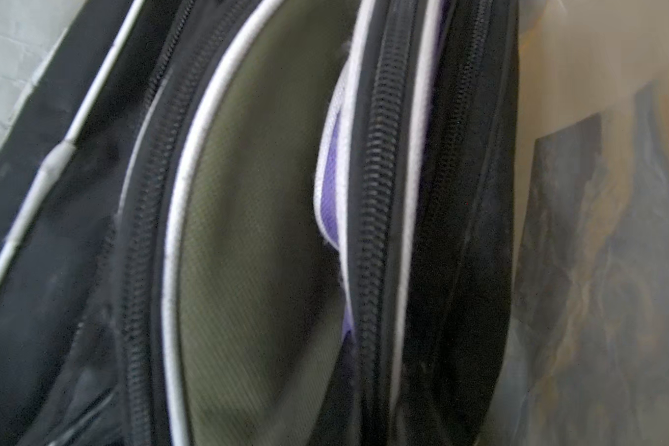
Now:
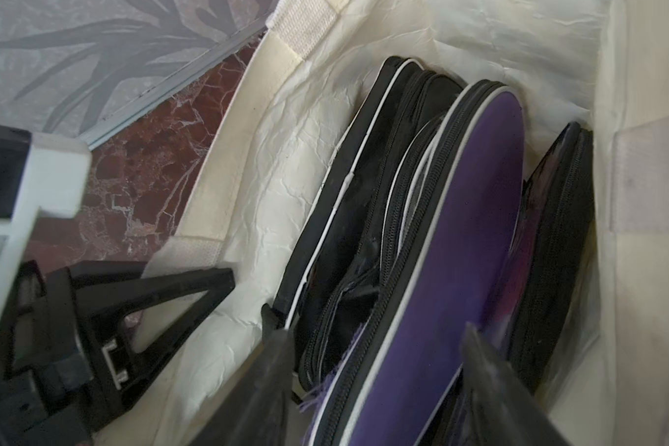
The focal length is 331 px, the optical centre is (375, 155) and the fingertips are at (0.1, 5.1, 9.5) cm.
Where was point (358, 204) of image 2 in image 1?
[100, 213]
